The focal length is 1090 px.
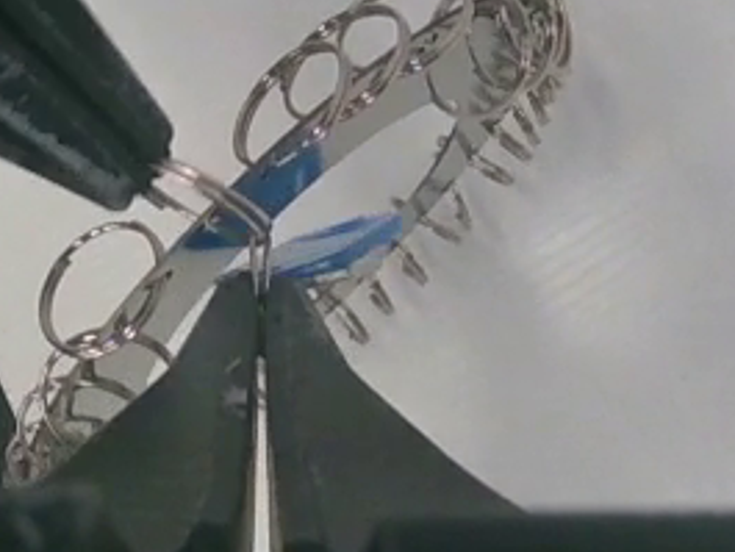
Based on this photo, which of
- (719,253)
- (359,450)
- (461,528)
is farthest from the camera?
(719,253)

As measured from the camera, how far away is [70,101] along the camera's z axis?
0.125m

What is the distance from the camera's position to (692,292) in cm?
31.6

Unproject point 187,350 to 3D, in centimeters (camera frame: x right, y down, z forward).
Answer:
(-1.9, 0.8, 11.6)

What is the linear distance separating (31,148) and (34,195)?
0.248 metres

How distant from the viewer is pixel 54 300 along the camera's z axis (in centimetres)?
36.2

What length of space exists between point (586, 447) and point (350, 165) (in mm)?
109

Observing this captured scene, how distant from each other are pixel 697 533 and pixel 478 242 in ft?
0.973

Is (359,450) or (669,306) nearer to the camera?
(359,450)

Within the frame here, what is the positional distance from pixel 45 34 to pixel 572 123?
0.229 m

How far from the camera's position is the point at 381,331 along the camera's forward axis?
1.103 feet

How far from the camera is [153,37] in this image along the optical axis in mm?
358

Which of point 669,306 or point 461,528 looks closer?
point 461,528

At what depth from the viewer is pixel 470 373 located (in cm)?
32.9

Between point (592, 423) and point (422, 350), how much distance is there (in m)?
0.053

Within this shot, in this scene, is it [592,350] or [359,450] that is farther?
[592,350]

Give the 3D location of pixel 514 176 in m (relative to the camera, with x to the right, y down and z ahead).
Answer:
(0.044, -0.030, 0.329)

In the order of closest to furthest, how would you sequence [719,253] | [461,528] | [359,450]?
[461,528], [359,450], [719,253]

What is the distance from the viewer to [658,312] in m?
0.318

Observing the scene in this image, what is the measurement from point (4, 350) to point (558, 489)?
187 millimetres

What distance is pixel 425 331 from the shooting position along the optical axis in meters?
0.333

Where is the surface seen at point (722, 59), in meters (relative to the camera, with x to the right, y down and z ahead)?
(0.102, -0.063, 0.317)

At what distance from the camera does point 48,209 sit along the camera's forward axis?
14.37 inches
